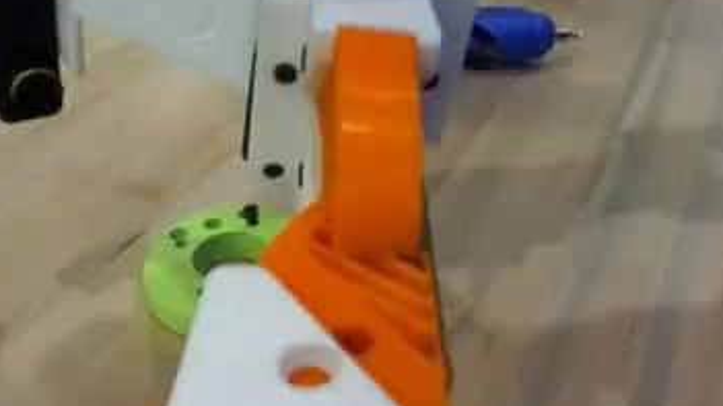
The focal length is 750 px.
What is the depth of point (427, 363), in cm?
14.3
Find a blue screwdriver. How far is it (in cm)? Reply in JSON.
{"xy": [515, 31], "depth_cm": 59.0}
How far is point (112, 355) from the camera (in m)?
0.365
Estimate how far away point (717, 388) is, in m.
0.360
